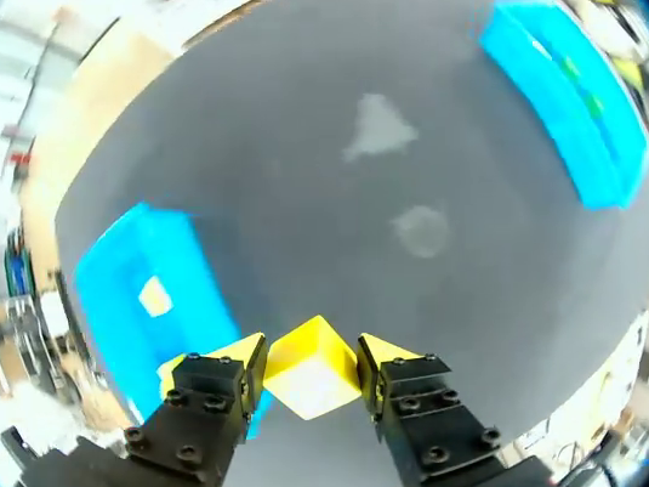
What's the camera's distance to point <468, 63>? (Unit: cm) around 19.6 cm
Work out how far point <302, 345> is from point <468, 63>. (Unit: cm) around 30.9 cm
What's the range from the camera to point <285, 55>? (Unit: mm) around 223 mm
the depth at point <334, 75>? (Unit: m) around 0.218 m
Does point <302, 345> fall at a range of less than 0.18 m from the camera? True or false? true
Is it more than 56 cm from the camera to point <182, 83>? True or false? false
